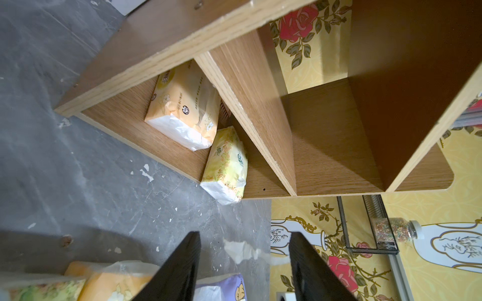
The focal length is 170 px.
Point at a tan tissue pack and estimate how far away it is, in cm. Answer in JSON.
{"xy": [183, 112], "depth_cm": 22.0}
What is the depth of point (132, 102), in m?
0.212
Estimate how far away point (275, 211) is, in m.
0.790
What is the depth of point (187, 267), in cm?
7.6
